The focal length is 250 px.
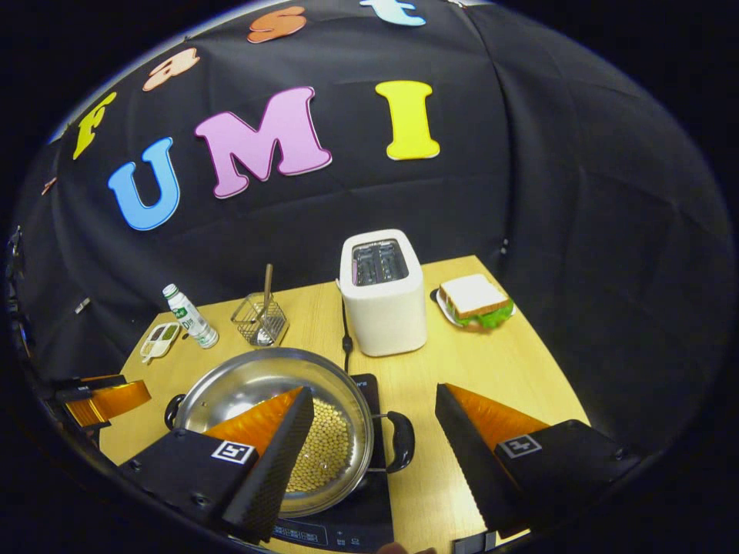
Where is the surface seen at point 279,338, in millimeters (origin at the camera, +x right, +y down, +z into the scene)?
(-194, 148, 491)

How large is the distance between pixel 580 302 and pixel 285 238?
98.6cm

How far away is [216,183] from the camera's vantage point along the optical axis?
59.7 cm

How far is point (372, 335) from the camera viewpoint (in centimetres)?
37.2

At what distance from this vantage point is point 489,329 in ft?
1.303

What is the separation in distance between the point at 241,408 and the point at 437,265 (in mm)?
564

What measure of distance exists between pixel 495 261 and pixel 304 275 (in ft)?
2.353

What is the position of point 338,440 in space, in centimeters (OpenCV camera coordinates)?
(-3.7, 21.8, 23.0)

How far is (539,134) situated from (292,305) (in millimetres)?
951

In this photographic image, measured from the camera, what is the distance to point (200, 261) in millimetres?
709

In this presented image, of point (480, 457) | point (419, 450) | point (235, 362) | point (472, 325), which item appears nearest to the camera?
point (480, 457)

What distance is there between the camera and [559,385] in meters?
0.254

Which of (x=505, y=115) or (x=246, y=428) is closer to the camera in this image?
(x=246, y=428)

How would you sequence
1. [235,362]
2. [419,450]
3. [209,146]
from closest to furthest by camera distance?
1. [419,450]
2. [235,362]
3. [209,146]

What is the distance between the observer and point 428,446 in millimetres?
243

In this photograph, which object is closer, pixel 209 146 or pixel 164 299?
pixel 209 146

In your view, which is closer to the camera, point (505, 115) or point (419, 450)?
point (419, 450)

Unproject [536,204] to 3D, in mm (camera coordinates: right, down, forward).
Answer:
(553, -280, 656)

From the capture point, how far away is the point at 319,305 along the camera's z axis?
586mm

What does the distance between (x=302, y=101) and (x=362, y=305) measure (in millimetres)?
663

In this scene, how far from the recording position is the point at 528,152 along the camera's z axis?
1.932 ft

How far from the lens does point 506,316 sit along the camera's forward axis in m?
0.376

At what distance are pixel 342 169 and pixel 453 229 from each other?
42.4 centimetres
